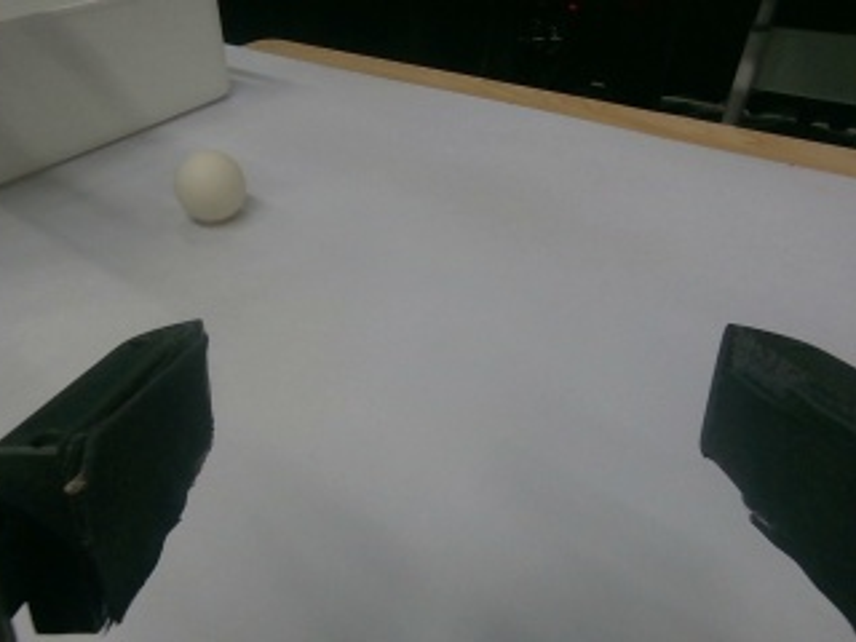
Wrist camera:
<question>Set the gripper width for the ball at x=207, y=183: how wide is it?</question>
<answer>3.8 cm</answer>
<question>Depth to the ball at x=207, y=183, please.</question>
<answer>31.5 cm</answer>
